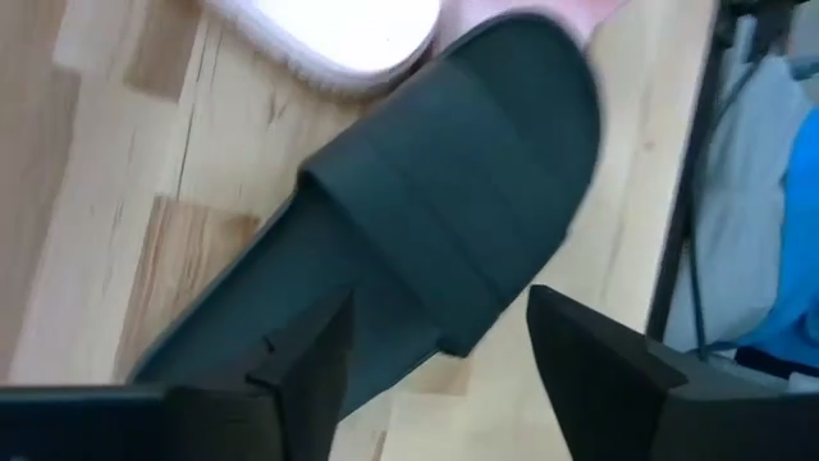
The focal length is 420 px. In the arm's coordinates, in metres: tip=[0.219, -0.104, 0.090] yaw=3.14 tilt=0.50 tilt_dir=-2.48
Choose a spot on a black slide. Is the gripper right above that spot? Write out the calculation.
Black slide: pixel (422, 222)
Spot straight below the gripper: (370, 271)
Error right in the image ≈ 0.018 m
Error up in the image ≈ 0.021 m
Image right, in the arm's axes = (cos(yaw), sin(yaw)) = (cos(3.14), sin(3.14)) = (-1.000, 0.002)
Image up, in the arm's axes = (-sin(yaw), cos(yaw)) = (-0.002, -1.000)
Move = error right · image right + error up · image up = 0.018 · (-1.000, 0.002) + 0.021 · (-0.002, -1.000) = (-0.018, -0.021) m
Goal = tip + move = (0.219, -0.104) + (-0.018, -0.021) = (0.201, -0.125) m
Distance to move = √((-0.018)² + (-0.021)²) = 0.028 m
Lined up (within 0.02 m)? 0.028 ≥ 0.02, so no
